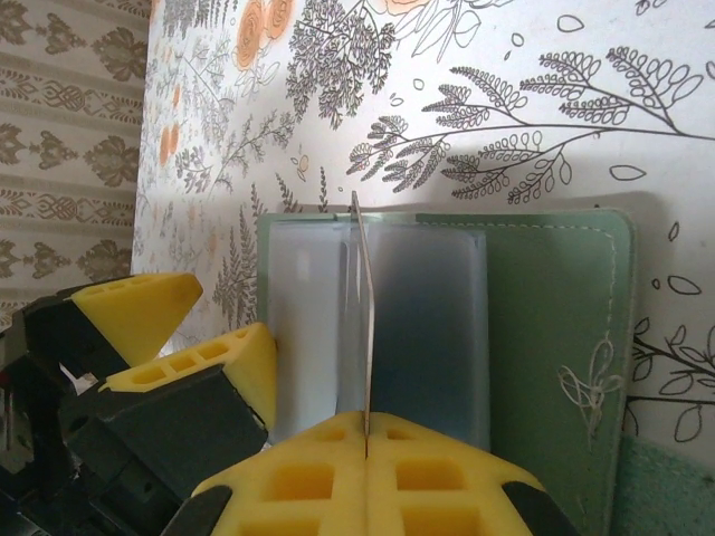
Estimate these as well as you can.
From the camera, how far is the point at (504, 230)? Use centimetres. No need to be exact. It's 10cm away.
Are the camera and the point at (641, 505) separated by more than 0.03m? Yep
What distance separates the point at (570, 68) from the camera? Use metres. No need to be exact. Roughly 0.09m from the viewpoint.
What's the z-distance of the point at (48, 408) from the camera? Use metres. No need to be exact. Somewhere near 0.18m.
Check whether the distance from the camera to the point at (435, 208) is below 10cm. Nope
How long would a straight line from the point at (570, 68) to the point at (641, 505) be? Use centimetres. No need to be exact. Close to 9cm.
